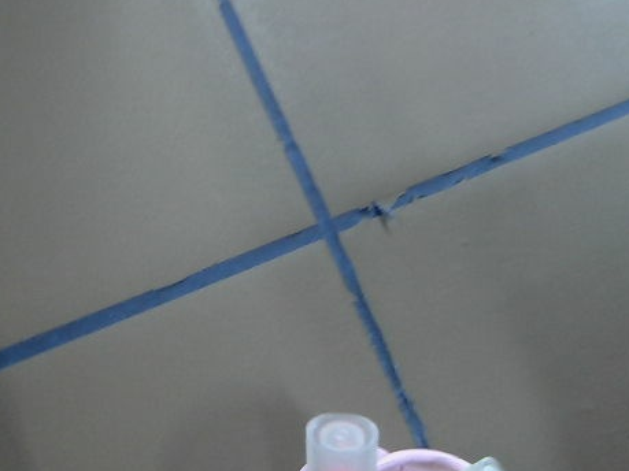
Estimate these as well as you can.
Quick one: depth of the spot at pixel (483, 410)? Roughly is fine.
roughly 39cm
How far is the spot at pixel (594, 43) away from the spot at pixel (100, 444)? Roughly is fine.
roughly 43cm
Need to know how much deeper the spot at pixel (428, 103) is than the spot at pixel (52, 375). Roughly is fine.
roughly 9cm
